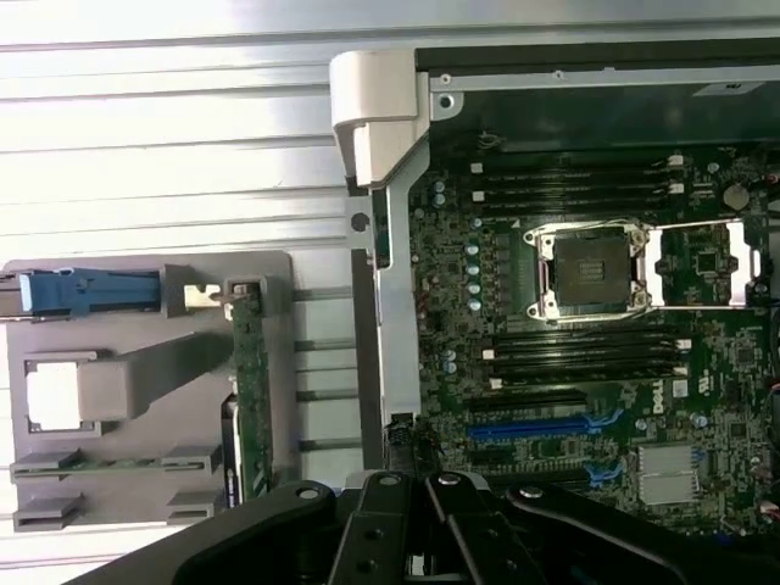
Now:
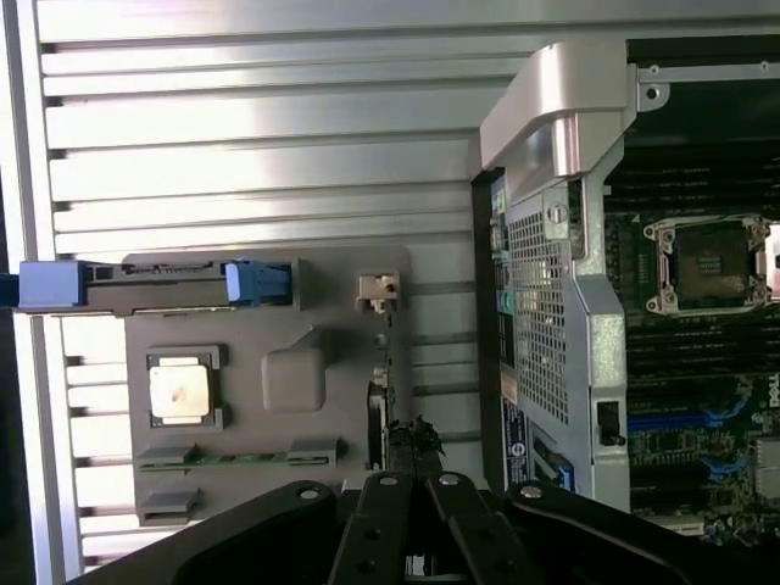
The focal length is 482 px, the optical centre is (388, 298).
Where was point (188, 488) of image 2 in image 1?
[69, 493]
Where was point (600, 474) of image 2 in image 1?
hidden
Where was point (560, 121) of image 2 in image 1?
[357, 130]
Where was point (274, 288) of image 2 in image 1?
[127, 295]
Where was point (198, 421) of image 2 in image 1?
[76, 426]
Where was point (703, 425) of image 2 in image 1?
[585, 432]
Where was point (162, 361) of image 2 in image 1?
[40, 366]
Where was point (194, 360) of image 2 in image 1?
[72, 365]
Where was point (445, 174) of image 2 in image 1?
[327, 180]
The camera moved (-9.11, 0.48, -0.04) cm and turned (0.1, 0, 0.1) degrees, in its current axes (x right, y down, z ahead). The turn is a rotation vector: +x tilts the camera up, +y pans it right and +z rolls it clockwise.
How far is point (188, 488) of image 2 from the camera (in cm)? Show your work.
Same point in image 1: (69, 493)
Lens distortion: small
Corrected for the turn = (69, 493) rotated by (-0.1, 0, -0.1) degrees = (69, 495)
Parallax in x = 69 - 188 = -119 px
Pixels from centre = 69 - 388 = -319 px
Depth = (focal length * move right - pixels from centre * move ahead) / parallax = (482 * (-9.11) - (-319) * (-0.04)) / (-119) = (-4391.02 - 12.76) / (-119) = -4403.78 / (-119) = 37.0 cm
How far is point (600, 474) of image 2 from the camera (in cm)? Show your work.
Same point in image 1: hidden, so can't triangulate
Depth by eye: about 21.2 cm
